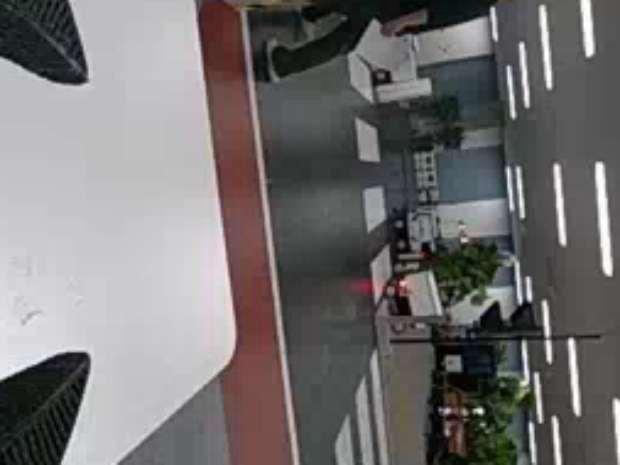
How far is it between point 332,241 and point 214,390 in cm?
264.0

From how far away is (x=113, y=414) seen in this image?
425mm

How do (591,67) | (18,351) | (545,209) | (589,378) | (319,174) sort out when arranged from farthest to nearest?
(545,209), (589,378), (591,67), (319,174), (18,351)

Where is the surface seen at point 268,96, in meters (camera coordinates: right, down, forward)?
(-0.276, -0.894, 3.462)

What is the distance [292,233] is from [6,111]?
3.371 metres

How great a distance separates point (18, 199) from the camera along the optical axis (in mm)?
347

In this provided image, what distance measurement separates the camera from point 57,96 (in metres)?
0.389

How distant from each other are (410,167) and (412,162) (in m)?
0.102

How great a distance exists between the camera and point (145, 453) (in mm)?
1811

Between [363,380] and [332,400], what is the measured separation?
1.252 metres

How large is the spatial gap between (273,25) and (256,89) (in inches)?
31.98

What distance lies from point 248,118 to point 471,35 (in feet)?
22.590

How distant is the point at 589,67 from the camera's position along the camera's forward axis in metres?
5.880

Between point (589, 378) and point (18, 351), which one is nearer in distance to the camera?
point (18, 351)

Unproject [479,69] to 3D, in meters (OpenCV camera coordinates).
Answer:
(2.764, -2.677, 8.678)

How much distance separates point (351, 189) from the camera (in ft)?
19.515

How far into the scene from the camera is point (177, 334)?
52.7 centimetres

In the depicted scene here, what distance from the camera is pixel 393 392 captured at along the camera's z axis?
22.889ft

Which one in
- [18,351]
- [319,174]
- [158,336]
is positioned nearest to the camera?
[18,351]

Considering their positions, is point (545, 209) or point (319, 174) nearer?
point (319, 174)

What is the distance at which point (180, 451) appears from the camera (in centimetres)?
201.9

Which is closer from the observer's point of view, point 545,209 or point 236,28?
point 236,28

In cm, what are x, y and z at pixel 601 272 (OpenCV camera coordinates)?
(336.9, 46.5, 621.1)
